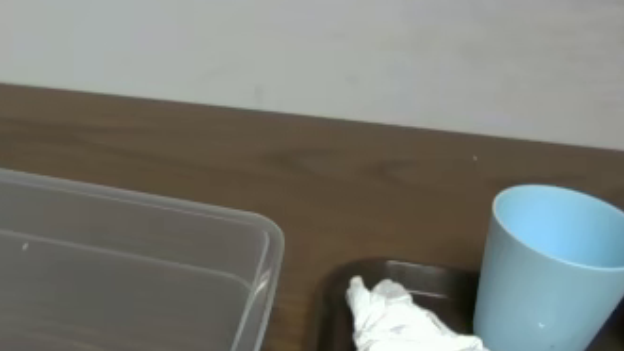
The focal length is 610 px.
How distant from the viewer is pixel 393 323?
0.321 metres

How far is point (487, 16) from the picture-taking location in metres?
0.571

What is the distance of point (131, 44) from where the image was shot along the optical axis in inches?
23.33

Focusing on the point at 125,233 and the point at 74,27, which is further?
the point at 74,27

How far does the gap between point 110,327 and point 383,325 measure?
0.469 feet

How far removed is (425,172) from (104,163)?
0.273m

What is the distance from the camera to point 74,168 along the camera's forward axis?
482mm

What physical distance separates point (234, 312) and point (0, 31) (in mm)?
457

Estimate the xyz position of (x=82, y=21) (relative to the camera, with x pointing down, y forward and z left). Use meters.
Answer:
(-0.149, 0.584, 0.224)

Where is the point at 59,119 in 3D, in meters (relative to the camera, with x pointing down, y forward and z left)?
(-0.052, 0.555, 0.236)

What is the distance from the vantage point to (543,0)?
1.849ft

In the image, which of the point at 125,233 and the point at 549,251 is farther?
the point at 549,251

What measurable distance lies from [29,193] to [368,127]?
1.301ft

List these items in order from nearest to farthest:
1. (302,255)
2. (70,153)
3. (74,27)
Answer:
(302,255)
(70,153)
(74,27)

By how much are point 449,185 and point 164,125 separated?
0.858 feet

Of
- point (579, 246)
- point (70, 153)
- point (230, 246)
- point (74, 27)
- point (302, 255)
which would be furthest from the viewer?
point (74, 27)

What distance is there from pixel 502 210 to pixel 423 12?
289 millimetres

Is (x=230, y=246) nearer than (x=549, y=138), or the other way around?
(x=230, y=246)

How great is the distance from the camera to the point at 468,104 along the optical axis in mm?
610

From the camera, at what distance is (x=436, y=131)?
624 millimetres

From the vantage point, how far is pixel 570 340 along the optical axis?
1.034ft

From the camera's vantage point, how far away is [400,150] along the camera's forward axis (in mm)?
577

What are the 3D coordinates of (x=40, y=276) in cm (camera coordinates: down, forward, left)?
(5.1, 29.5, 13.7)
